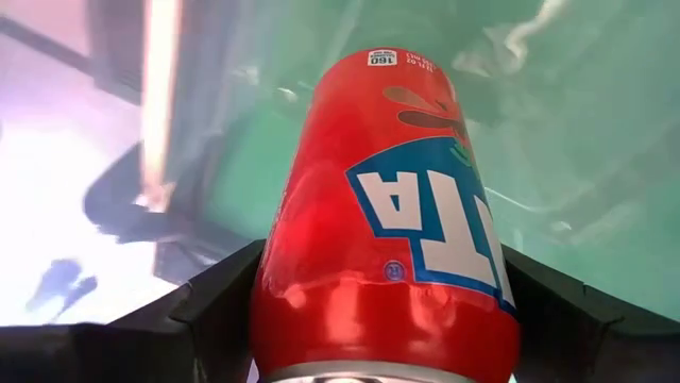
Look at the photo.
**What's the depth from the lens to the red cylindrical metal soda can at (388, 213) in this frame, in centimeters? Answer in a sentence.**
Relative to the camera, the red cylindrical metal soda can at (388, 213) sits at a depth of 7.2 cm.

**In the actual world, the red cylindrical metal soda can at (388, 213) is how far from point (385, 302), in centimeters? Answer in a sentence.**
A straight line from the red cylindrical metal soda can at (388, 213) to point (385, 302) would be 1.9 cm long.

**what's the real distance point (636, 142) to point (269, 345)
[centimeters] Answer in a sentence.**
Point (636, 142) and point (269, 345) are 19.7 cm apart.

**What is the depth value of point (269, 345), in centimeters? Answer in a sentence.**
From the lens, point (269, 345) is about 6.8 cm away.

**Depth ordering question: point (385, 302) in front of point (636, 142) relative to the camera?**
yes

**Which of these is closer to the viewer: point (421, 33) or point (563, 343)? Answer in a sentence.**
Looking at point (421, 33) and point (563, 343), what sits nearer the lens is point (563, 343).

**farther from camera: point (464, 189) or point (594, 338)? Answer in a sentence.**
Of point (464, 189) and point (594, 338), the more remote from the camera is point (464, 189).

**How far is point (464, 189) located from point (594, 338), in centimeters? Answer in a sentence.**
The distance from point (464, 189) to point (594, 338) is 3.8 cm.

